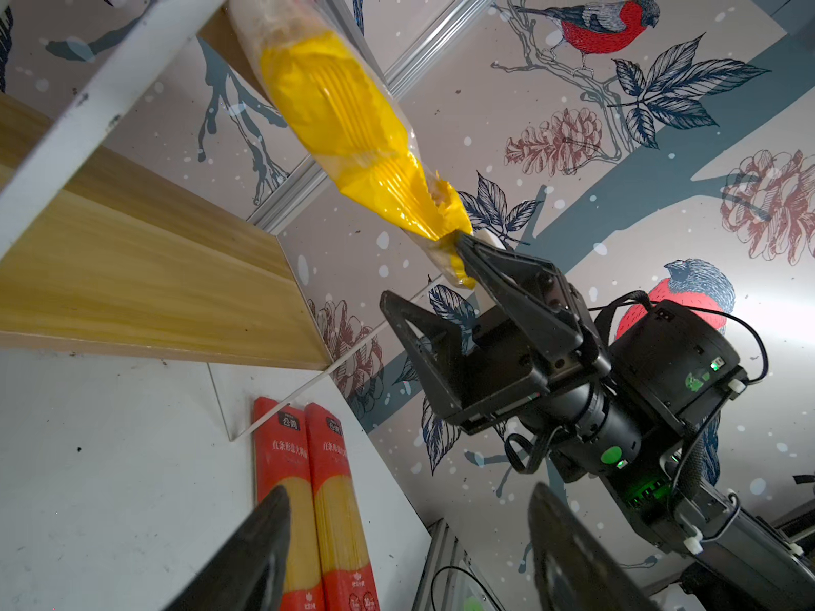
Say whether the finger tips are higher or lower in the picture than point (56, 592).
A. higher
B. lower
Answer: A
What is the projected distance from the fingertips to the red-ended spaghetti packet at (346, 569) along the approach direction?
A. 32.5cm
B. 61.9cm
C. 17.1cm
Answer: C
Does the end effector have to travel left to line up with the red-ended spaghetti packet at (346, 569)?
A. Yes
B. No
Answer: A
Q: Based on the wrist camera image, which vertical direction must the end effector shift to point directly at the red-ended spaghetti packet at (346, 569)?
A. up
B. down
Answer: B
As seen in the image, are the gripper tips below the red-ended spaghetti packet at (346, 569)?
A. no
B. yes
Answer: A
